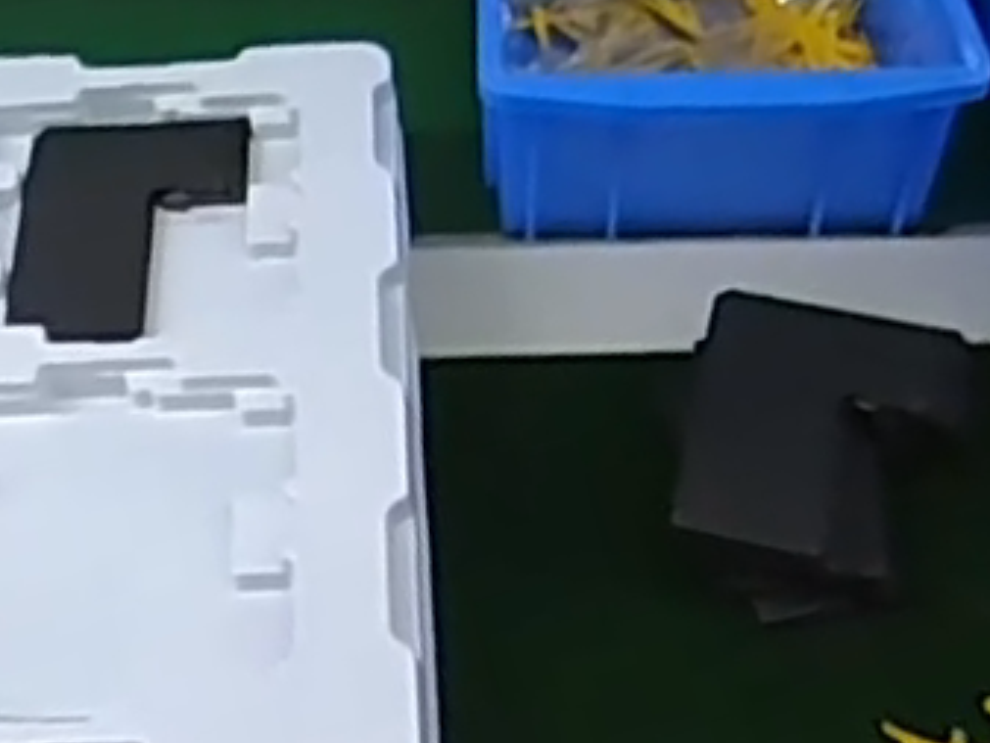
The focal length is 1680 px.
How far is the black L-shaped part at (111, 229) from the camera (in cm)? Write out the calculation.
Edge pixels: (20, 201), (246, 201)
Actual size ≈ 6.0 cm
Size in the image = 246 − 20 = 226 px
Depth = focal length × actual size / size in the image = 1680 × 6.0 / 226 = 44.6 cm
